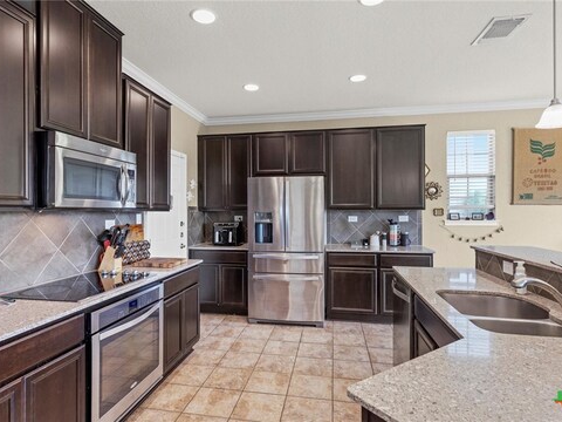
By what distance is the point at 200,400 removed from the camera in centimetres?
234

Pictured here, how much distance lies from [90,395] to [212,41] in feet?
8.35

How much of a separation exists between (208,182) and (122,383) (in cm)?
291

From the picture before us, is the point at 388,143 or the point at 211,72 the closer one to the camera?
the point at 211,72

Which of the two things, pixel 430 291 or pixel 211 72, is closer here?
pixel 430 291

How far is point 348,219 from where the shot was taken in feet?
15.0

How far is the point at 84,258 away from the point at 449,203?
4.21m

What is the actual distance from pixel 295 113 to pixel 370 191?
4.98ft

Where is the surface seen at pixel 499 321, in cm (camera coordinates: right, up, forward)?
(108, -55, 167)

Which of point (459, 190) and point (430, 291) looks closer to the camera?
point (430, 291)

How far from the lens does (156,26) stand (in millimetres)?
2402

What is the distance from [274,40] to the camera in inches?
104

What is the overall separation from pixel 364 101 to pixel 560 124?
2331 millimetres

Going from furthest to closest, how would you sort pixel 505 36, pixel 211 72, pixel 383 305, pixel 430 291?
pixel 383 305 > pixel 211 72 > pixel 505 36 > pixel 430 291

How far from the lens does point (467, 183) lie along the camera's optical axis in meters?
4.41

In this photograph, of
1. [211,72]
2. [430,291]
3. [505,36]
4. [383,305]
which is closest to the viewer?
[430,291]

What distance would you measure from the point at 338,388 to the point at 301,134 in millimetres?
2954

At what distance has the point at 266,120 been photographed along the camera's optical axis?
4.76 metres

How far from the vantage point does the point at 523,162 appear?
13.9 ft

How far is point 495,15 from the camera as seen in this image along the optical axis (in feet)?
7.76

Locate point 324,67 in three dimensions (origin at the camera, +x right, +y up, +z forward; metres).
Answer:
(0.41, 1.36, 3.15)

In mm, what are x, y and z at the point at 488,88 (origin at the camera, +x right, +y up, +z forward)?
(2311, 1365, 3764)

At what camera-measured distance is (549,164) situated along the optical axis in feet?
13.7
